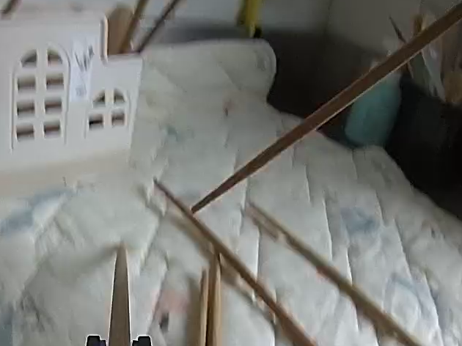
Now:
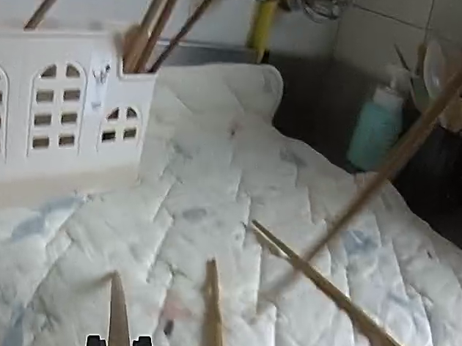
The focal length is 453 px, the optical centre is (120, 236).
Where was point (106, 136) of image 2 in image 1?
[94, 122]
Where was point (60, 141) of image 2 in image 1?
[45, 130]
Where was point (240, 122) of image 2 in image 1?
[234, 101]
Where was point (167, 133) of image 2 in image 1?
[158, 115]
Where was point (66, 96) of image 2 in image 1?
[49, 83]
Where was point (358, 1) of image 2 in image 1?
out of view
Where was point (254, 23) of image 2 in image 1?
out of view
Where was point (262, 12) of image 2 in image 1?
out of view
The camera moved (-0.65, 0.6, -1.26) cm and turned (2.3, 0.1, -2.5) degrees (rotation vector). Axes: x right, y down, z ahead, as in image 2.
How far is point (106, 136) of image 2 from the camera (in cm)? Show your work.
In image 1: (94, 122)
Lens distortion: small
With the camera's turn undone = (94, 122) rotated by (-2.3, -0.1, 2.5) degrees = (98, 140)
Parallax in x = 98 - 106 = -8 px, too small to triangulate
Estimated depth ≈ 37.6 cm
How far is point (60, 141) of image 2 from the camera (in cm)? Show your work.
In image 1: (45, 130)
Lens distortion: small
With the camera's turn undone = (45, 130) rotated by (-2.3, -0.1, 2.5) degrees = (49, 146)
Parallax in x = 49 - 60 = -11 px
Pixels from centre = 49 - 120 = -71 px
Depth = (focal length · move right - pixels from centre · move ahead) / parallax = (453 · (-0.65) - (-71) · (-1.26)) / (-11) = (-294.45 - 89.46) / (-11) = -383.91 / (-11) = 34.9 cm
